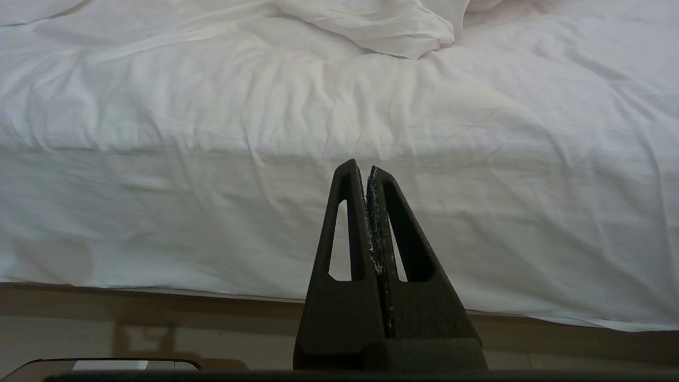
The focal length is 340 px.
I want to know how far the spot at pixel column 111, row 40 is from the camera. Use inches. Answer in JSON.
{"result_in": 16.7}
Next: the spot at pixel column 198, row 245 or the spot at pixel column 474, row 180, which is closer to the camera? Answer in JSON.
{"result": "spot at pixel column 474, row 180"}
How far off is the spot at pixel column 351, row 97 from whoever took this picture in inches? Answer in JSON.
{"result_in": 13.2}
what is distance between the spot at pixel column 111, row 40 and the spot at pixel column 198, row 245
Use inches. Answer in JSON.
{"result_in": 10.9}
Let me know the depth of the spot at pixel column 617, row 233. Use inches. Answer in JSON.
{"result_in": 12.9}
